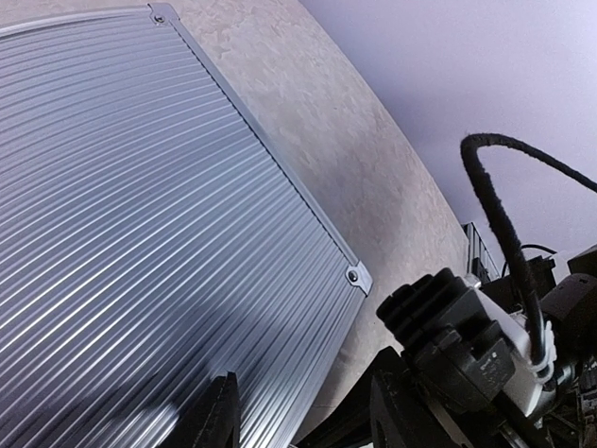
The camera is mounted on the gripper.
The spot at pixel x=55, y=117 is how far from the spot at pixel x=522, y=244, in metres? 0.783
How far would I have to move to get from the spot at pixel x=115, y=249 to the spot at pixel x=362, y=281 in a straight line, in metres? 0.126
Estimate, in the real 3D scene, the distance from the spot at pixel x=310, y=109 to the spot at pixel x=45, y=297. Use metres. 0.325
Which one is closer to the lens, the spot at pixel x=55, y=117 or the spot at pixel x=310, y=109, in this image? spot at pixel x=55, y=117
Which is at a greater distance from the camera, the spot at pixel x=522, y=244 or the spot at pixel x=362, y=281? spot at pixel x=522, y=244
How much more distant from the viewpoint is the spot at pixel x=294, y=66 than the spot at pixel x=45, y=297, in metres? 0.299
